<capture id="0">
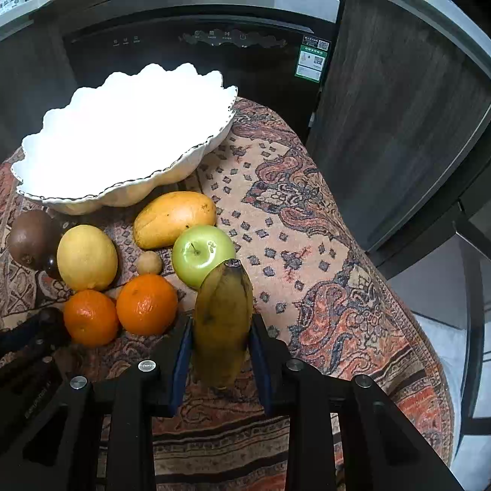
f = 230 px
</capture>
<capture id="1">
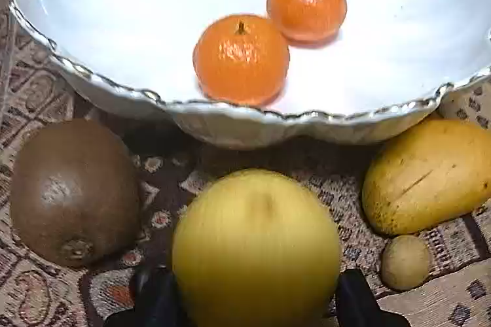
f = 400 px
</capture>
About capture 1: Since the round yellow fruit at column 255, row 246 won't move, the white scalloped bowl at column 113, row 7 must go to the right in the image to meet it.
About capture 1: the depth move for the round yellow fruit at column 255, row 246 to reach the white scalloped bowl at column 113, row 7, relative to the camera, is farther
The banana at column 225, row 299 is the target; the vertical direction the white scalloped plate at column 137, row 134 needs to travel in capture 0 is down.
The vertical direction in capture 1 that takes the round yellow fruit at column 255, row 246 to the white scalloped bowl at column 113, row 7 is up.
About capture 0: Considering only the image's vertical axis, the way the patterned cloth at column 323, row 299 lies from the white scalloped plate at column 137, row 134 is down.
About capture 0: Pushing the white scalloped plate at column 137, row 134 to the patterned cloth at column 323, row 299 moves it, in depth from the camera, closer
